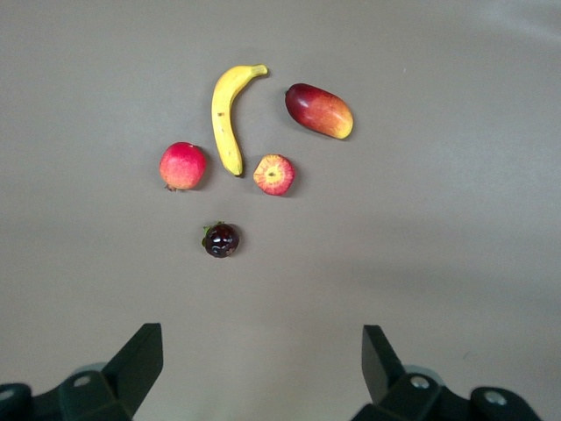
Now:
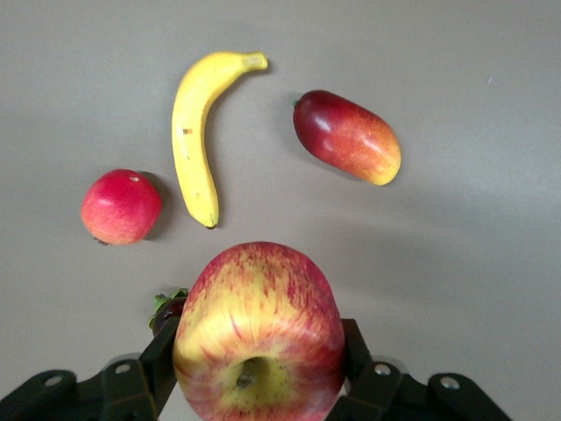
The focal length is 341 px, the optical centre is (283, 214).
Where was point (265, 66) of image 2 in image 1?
[265, 72]
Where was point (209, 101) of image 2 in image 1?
[233, 95]
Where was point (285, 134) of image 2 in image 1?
[281, 114]
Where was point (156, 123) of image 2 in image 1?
[199, 113]
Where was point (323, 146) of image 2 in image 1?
[304, 116]
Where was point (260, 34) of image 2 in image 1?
[261, 54]
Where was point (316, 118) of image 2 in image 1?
[299, 99]
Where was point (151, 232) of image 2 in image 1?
[198, 185]
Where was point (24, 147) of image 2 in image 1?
[115, 136]
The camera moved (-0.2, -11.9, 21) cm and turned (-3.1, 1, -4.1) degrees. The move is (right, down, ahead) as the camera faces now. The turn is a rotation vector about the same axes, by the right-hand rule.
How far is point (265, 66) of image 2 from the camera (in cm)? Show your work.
In image 1: (265, 72)
Lens distortion: small
Corrected for the turn = (265, 72) rotated by (3.1, -1, 4.1) degrees = (270, 49)
Shift in y = 49 - 66 = -17 px
Pixels from centre = 49 - 214 = -165 px
Depth = (focal length * move down - pixels from centre * move ahead) / shift = (341 * (-11.9) - (-165) * 21) / (-17) = (-4057.9 - (-3465)) / (-17) = -592.9 / (-17) = 34.9 cm
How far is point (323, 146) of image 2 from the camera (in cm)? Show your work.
In image 1: (304, 116)
Lens distortion: small
Corrected for the turn = (304, 116) rotated by (3.1, -1, 4.1) degrees = (306, 97)
Shift in y = 97 - 146 = -49 px
Pixels from centre = 97 - 214 = -117 px
Depth = (focal length * move down - pixels from centre * move ahead) / shift = (341 * (-11.9) - (-117) * 21) / (-49) = (-4057.9 - (-2457)) / (-49) = -1600.9 / (-49) = 32.7 cm
